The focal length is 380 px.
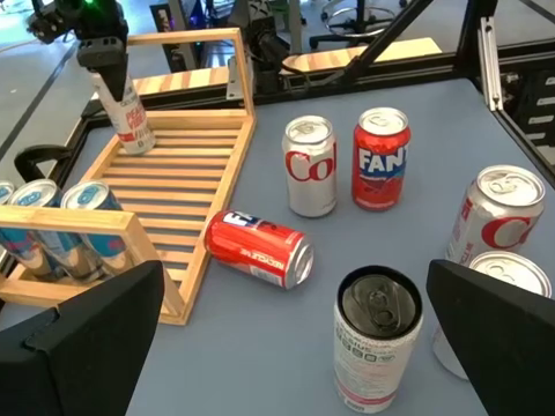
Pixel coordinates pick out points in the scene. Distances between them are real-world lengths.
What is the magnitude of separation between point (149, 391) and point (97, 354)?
0.355 meters

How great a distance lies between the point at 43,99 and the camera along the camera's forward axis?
9.182ft

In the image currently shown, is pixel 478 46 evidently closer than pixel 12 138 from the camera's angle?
Yes

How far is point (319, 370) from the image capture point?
1.233 ft

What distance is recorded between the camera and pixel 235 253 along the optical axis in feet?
1.399

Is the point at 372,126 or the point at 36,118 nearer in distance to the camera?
the point at 372,126

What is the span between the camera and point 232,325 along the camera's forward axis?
1.367 ft

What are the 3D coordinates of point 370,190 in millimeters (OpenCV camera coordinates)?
(119, -23, 485)

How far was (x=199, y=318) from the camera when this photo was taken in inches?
16.75

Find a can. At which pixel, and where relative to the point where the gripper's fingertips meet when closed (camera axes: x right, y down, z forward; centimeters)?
(130, 121), offset (-24.8, -16.1, 49.3)

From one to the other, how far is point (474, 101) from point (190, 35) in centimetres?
50.6

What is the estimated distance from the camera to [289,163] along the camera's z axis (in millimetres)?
467

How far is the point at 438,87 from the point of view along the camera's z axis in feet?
2.385

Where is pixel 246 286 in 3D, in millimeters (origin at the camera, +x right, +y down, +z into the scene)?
(-38, 95, 451)

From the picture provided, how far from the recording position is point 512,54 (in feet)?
2.369

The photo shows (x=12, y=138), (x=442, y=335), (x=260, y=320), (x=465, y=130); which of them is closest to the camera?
(x=442, y=335)

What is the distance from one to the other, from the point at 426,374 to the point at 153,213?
0.405 m

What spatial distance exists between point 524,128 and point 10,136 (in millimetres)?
2854
